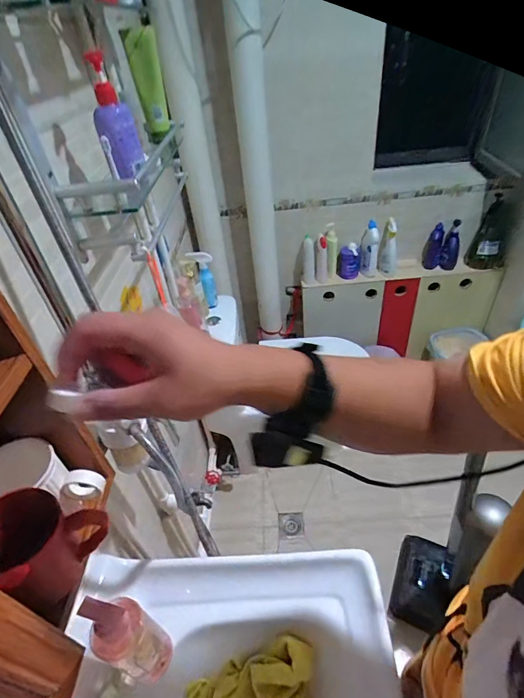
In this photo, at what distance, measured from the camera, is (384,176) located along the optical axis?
1.54 metres

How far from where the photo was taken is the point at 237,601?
2.086 ft

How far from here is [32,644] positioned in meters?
0.30

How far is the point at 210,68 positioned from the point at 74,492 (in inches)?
49.83

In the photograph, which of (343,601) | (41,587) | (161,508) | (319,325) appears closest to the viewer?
(41,587)

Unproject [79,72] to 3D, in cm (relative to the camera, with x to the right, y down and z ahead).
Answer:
(-34.0, -51.4, 69.8)

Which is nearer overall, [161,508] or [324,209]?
[161,508]

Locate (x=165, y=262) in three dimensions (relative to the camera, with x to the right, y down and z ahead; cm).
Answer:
(-29.3, -26.2, 113.2)

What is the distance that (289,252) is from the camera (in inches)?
67.49

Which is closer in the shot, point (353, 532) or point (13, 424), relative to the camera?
point (13, 424)

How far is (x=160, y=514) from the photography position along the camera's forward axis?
103.0cm

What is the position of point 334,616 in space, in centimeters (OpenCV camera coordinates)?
(11.9, 44.0, 61.6)

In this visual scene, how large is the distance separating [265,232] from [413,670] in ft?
4.77

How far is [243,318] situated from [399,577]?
125.9 centimetres

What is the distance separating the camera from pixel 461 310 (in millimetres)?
1768

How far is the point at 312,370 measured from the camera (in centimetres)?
32.6

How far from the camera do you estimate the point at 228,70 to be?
4.007 feet

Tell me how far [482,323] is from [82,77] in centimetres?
182.3

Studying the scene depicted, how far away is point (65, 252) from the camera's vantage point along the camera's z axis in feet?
1.54

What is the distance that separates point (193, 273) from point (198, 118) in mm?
533

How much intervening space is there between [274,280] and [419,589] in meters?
1.37

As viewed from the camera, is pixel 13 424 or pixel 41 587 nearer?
pixel 41 587

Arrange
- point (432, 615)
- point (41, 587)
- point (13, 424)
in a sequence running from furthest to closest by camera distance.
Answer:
1. point (432, 615)
2. point (13, 424)
3. point (41, 587)
